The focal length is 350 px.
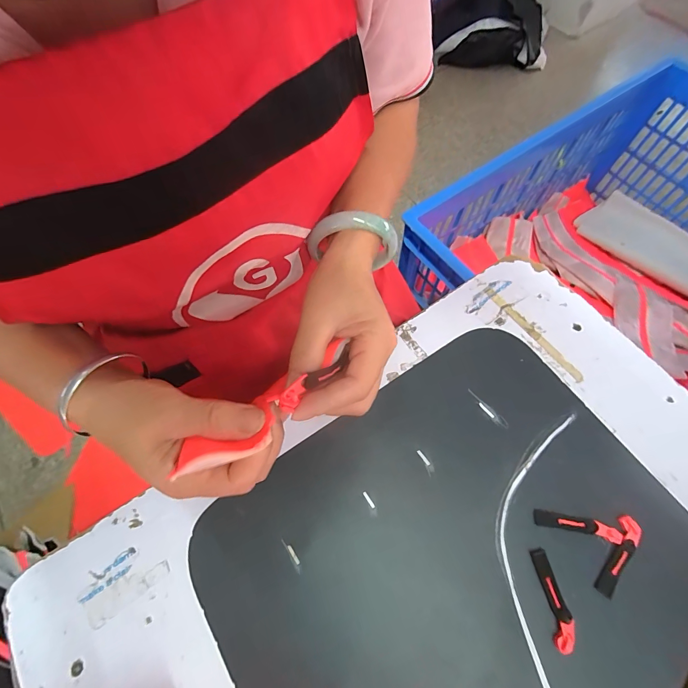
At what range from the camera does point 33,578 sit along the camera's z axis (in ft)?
0.96

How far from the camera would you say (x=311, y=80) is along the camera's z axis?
206 millimetres

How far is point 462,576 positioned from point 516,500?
0.08 m

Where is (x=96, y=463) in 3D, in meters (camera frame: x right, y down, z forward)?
(-0.675, 0.326, 0.951)

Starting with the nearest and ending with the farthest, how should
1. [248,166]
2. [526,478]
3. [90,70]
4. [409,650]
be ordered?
[90,70] → [248,166] → [409,650] → [526,478]

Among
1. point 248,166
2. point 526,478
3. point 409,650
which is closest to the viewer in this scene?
point 248,166

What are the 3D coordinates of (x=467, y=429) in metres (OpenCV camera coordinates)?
(0.119, 0.082, 0.335)

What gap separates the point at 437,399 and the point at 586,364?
158mm

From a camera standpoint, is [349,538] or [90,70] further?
[349,538]

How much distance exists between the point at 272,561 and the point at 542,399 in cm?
29.0

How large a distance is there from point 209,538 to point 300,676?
125 millimetres

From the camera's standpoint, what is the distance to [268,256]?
0.25 m

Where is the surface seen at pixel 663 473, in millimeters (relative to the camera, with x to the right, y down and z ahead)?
(287, 117, 314)

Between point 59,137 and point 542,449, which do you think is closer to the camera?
point 59,137

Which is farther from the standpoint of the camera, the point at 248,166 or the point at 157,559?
the point at 157,559

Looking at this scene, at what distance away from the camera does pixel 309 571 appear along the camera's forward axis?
293 mm

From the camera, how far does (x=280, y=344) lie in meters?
0.36

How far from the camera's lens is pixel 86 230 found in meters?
0.18

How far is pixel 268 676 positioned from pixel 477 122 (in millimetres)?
1963

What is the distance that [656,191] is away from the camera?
2.947 feet

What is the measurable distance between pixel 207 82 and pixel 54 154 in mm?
76

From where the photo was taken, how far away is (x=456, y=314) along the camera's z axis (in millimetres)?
383

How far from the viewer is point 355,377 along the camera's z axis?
211 mm
